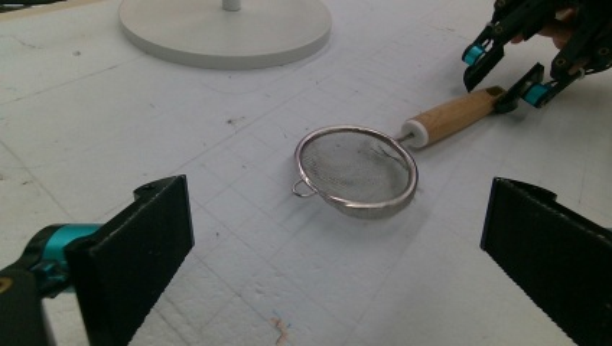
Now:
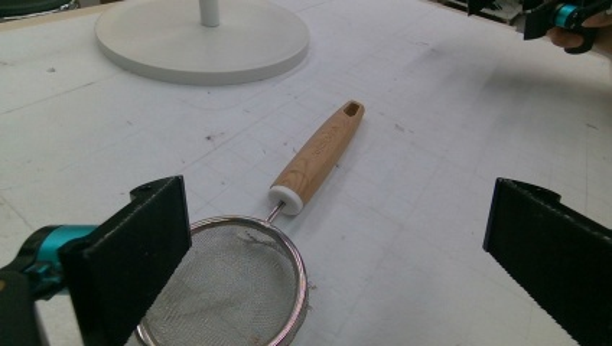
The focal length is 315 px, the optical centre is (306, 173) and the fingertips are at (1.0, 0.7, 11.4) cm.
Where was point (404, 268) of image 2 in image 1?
[428, 257]
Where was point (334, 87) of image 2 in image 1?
[356, 73]
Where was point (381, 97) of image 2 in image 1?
[406, 84]
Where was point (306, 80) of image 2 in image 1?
[328, 65]
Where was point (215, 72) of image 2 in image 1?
[237, 56]
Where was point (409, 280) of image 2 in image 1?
[433, 269]
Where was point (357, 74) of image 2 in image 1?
[380, 60]
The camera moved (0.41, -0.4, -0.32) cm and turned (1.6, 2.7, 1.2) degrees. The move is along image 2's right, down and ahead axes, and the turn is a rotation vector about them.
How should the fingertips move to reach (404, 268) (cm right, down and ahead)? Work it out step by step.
Match in image 1: (428, 257)
Lens distortion: small
With the camera's turn undone = (428, 257) rotated by (-1.6, -2.7, -1.2) degrees = (414, 263)
Shift in x = 414 - 404 = 10 px
Pixels from centre = 414 - 306 = 108 px
Depth = (focal length * move right - pixels from centre * move ahead) / shift = (315 * 0.41 - 108 * (-0.32)) / 10 = (129.15 - (-34.56)) / 10 = 163.71 / 10 = 16.4 cm
Right of the camera = (x - centre x) * depth / focal length = (404 - 306) * 16.4 / 315 = 5.1 cm
Down from the camera = (y - centre y) * depth / focal length = (268 - 173) * 16.4 / 315 = 4.9 cm
Offset = (right, down, depth) - fingertips = (5.1, 4.9, 16.4) - (1.0, 0.7, 11.4) = (4.1, 4.2, 5.0) cm
If I closed now, would that point be between the fingertips? no
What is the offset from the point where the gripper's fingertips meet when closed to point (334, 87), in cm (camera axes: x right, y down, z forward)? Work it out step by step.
Match in image 1: (356, 73)
Lens distortion: small
With the camera's turn undone = (356, 73) rotated by (-1.6, -2.7, -1.2) degrees = (339, 82)
Shift in x = 339 - 334 = 5 px, too small to triangulate
Depth ≈ 29.2 cm
Right of the camera = (x - centre x) * depth / focal length = (334 - 306) * 29.2 / 315 = 2.6 cm
Down from the camera = (y - centre y) * depth / focal length = (87 - 173) * 29.2 / 315 = -8.0 cm
Offset = (right, down, depth) - fingertips = (2.6, -8.0, 29.2) - (1.0, 0.7, 11.4) = (1.6, -8.7, 17.8) cm
If I closed now, would that point be between the fingertips? no
